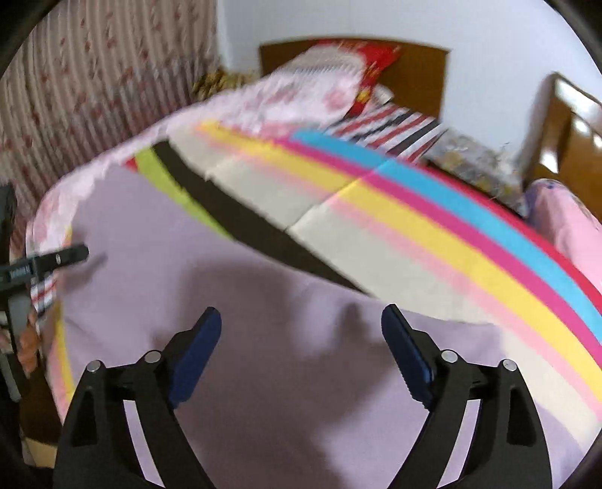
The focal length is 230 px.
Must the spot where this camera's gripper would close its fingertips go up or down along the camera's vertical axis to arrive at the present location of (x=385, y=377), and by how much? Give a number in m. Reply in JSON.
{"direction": "down", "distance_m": 0.054}

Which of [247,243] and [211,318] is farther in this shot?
[247,243]

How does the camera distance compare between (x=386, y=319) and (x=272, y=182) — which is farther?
(x=272, y=182)

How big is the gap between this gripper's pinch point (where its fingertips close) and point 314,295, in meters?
0.06

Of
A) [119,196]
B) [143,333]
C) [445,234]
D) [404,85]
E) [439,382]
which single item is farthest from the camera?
[404,85]

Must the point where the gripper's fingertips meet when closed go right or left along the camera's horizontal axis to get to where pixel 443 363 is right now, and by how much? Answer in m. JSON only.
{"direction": "right", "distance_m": 0.052}

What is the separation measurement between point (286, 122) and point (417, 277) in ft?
2.55

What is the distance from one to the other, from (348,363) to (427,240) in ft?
0.52

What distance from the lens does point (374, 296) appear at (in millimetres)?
189

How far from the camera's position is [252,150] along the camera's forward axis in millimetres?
381

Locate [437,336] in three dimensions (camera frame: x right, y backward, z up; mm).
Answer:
(105, -148, -67)

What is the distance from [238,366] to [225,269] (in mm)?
93

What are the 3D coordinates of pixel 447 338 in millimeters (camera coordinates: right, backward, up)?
(114, -146, -69)

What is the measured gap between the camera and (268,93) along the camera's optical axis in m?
1.08

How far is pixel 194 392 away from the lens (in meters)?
0.14

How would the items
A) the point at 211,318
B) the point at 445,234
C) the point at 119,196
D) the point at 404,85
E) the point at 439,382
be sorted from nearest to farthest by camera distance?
the point at 439,382
the point at 211,318
the point at 445,234
the point at 119,196
the point at 404,85

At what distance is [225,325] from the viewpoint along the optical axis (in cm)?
17.6

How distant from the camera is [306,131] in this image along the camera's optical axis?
42.9 cm

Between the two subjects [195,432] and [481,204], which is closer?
[195,432]

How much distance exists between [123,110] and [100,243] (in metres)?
1.77

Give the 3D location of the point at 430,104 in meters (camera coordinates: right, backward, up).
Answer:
(0.747, -0.987, 0.831)

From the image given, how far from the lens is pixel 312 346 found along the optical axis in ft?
0.53

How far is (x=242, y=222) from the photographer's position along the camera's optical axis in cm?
25.7

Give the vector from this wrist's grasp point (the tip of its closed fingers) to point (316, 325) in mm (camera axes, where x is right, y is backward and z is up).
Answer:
(11, -42, -21)

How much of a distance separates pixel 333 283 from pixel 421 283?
8.5 cm

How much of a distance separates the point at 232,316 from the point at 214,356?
3.7 centimetres

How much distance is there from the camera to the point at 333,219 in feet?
0.83
